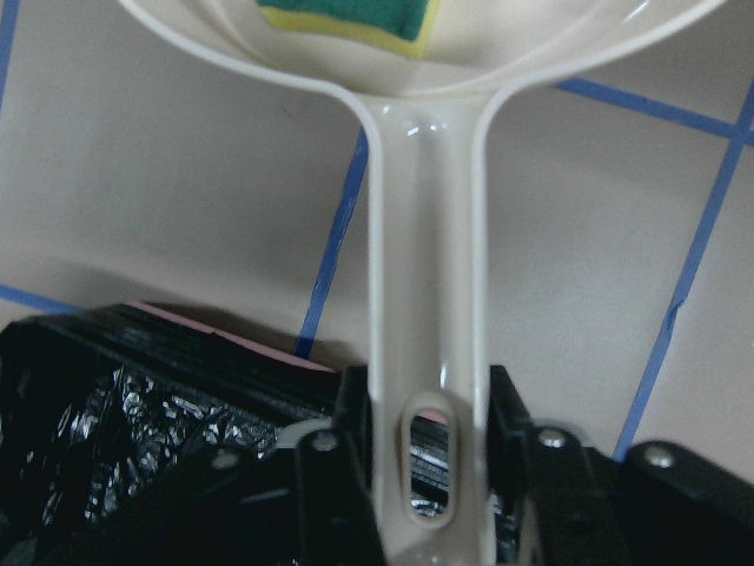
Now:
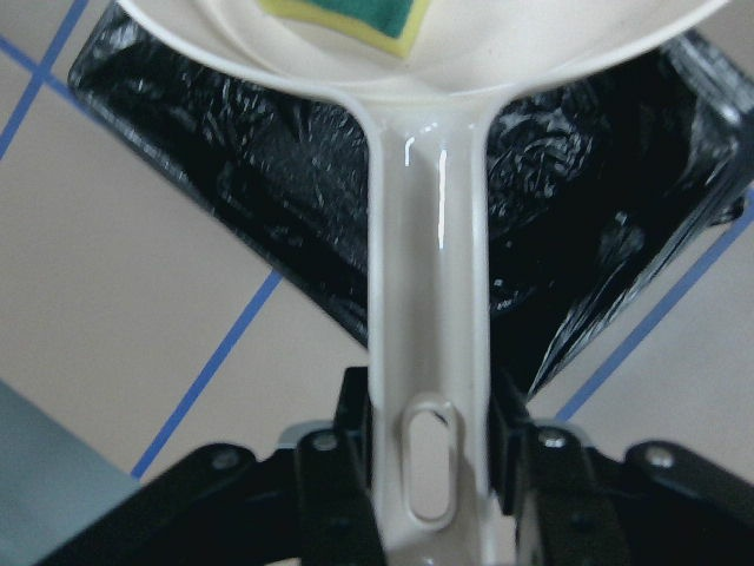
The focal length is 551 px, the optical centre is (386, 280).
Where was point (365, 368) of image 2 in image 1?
on the gripper
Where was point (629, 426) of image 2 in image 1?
out of view
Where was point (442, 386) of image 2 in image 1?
moved
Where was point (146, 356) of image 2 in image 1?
out of view
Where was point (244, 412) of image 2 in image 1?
out of view
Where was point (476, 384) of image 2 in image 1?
moved
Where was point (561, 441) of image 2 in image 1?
on the gripper
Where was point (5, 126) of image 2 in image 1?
out of view
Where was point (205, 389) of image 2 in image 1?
out of view
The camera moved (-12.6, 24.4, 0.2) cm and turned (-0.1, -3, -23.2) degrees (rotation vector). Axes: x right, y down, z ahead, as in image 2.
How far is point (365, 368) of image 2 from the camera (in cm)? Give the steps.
Match in image 1: it moves with the camera, so can't triangulate
Depth by eye ≈ 15.1 cm
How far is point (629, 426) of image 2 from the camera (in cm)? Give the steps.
Match in image 1: out of view, so can't triangulate
Depth by eye ≈ 40.8 cm
